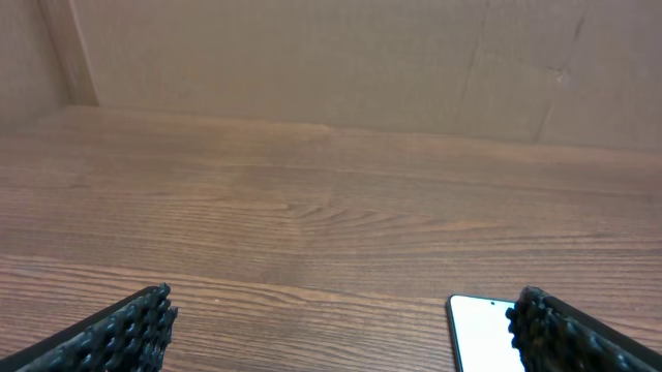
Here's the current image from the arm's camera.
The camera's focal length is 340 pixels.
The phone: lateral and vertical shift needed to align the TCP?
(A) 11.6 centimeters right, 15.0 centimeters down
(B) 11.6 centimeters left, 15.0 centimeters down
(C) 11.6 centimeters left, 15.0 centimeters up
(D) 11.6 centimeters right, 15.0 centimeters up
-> A
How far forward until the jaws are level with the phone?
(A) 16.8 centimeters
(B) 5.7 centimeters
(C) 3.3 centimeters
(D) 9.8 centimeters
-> D
